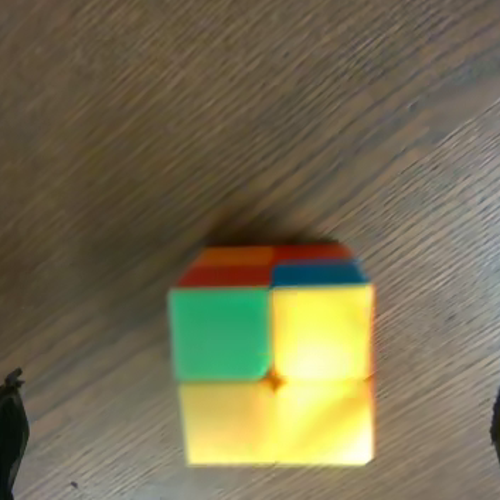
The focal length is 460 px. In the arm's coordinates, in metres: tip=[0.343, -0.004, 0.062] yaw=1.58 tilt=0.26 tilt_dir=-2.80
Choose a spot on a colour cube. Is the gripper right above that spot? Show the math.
Colour cube: at (274, 357)
Spot straight below the gripper: (255, 363)
Offset right in the picture ≈ 0.005 m
Offset up in the picture ≈ 0.002 m
Picture right, in the arm's axes = (cos(yaw), sin(yaw)) = (cos(1.58), sin(1.58)) = (-0.009, 1.000)
Picture up, in the arm's axes = (-sin(yaw), cos(yaw)) = (-1.000, -0.009)
Move = offset right · picture right + offset up · picture up = 0.005 · (-0.009, 1.000) + 0.002 · (-1.000, -0.009) = (-0.002, 0.005) m
New position = tip + move = (0.343, -0.004) + (-0.002, 0.005) = (0.341, 0.001) m
Length of the move = √((-0.002)² + 0.005²) = 0.005 m
Lined up (within 0.02 m)? 0.005 < 0.02, so yes
